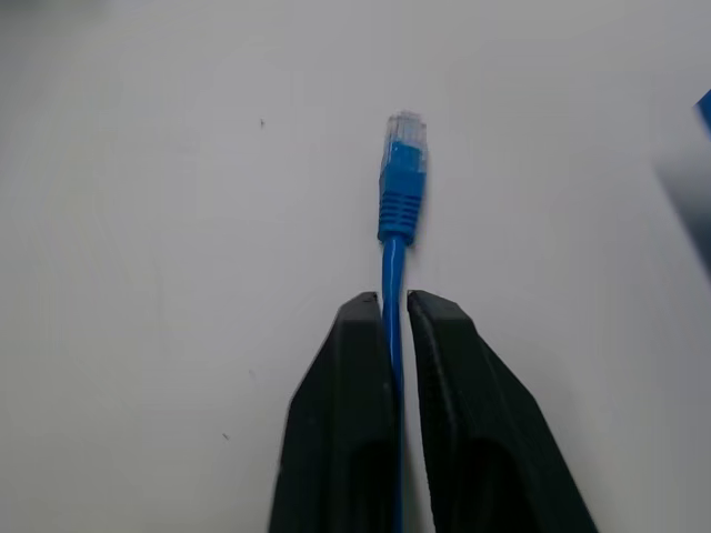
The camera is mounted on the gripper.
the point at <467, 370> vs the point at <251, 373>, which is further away the point at <251, 373>
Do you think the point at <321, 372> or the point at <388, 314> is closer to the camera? the point at <321, 372>
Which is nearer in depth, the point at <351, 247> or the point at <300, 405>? the point at <300, 405>
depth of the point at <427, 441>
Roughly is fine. 8 centimeters
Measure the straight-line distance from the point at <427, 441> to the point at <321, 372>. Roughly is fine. 2 centimeters
